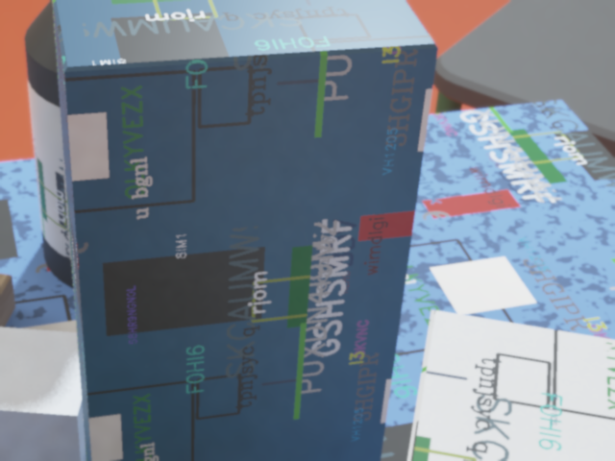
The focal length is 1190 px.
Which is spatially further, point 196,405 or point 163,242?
point 196,405

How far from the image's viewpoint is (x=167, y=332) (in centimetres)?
31.1

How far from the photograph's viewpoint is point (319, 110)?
281 mm

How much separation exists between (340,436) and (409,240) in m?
0.07

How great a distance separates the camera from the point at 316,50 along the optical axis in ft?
0.89

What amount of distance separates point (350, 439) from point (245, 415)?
36 millimetres

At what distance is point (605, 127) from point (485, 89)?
129 mm

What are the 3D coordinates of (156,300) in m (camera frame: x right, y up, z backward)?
(-0.039, -0.018, -0.303)

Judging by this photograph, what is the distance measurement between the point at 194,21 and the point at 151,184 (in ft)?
0.13

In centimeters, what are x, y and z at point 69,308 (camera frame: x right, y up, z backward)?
(-9.4, -3.1, -46.9)

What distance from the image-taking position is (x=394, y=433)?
1.396 ft

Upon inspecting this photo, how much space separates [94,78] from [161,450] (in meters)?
0.12

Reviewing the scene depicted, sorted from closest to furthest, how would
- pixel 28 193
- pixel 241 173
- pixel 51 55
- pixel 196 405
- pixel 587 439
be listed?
pixel 587 439 < pixel 241 173 < pixel 196 405 < pixel 51 55 < pixel 28 193

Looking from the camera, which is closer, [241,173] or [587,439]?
[587,439]

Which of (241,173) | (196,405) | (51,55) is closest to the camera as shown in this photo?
(241,173)

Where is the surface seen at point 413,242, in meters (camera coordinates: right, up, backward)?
(0.046, -0.005, -0.518)

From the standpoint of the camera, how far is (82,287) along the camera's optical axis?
0.969 ft

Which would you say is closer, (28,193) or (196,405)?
(196,405)

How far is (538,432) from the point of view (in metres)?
0.19

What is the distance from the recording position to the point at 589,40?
131.5 centimetres

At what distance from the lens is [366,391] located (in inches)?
13.48

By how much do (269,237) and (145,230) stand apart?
1.25 inches

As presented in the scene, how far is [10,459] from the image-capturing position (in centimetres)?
38.9
